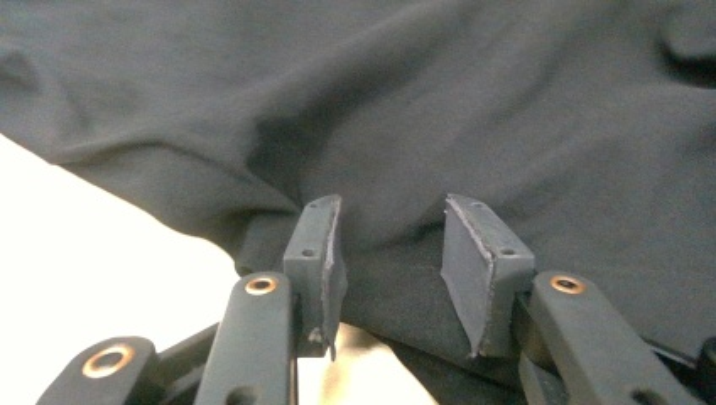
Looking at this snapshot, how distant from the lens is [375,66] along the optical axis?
0.445ft

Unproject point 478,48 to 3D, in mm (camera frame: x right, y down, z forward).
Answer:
(49, -63, 149)

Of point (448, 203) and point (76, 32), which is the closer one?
point (448, 203)

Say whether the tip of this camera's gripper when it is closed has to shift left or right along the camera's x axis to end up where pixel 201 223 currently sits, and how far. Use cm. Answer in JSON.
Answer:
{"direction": "left", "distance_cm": 5.5}

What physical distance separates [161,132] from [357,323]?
88mm

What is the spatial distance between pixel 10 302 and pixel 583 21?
0.238 meters

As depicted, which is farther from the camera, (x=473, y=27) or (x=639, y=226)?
(x=473, y=27)

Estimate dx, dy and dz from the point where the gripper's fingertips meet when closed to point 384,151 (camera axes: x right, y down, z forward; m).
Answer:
(-0.001, -0.025, 0.012)

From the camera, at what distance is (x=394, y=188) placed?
0.115 m

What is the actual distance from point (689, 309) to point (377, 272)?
8.1cm

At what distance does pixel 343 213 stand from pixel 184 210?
0.152 ft

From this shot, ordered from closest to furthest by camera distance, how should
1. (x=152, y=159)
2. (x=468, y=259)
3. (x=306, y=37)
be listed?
(x=468, y=259) → (x=152, y=159) → (x=306, y=37)

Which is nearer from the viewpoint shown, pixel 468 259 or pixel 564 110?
pixel 468 259

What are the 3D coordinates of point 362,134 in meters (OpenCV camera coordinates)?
(0.001, -0.024, 0.130)

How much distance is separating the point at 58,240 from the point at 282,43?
11.6 cm

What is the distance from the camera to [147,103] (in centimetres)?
13.8

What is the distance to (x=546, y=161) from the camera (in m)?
0.115

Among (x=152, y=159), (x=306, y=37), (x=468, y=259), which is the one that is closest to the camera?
(x=468, y=259)

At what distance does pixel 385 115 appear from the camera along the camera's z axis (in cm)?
13.4

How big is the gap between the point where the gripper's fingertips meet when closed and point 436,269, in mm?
19

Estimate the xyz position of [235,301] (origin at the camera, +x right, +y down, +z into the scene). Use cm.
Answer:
(-2.2, 1.7, 6.5)

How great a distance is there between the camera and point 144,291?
4.79 inches

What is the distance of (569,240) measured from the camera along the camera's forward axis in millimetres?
106

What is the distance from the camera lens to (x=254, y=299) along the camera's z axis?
65mm

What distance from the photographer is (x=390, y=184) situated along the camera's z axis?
116mm

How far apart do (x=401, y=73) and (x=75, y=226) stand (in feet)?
0.423

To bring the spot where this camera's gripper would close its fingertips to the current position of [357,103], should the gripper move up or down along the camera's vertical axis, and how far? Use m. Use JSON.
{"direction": "up", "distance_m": 0.044}
